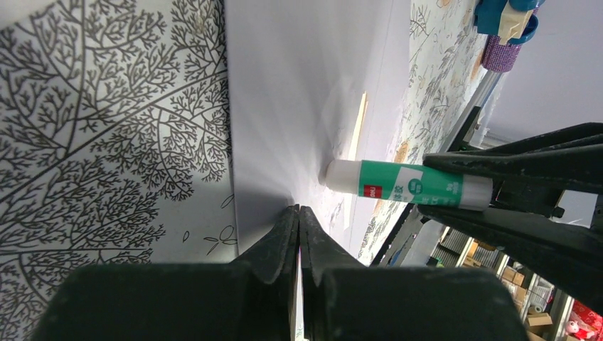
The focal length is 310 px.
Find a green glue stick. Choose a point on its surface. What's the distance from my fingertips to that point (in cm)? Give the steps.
Where the fingertips would meet: pixel (298, 212), depth ≈ 14.9 cm
Green glue stick: pixel (415, 184), depth ≈ 14.5 cm
Ahead = object depth - fingertip depth = 14.5 - 14.9 = -0.4 cm
Right of the fingertips ≈ 5.6 cm
Down from the fingertips ≈ -1.4 cm
Total distance = √(ahead² + right² + down²) = √((-0.4)² + 5.6² + (-1.4)²) = 5.8 cm
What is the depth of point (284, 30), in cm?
10.4
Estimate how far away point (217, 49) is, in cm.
8.7
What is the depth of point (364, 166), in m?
0.15
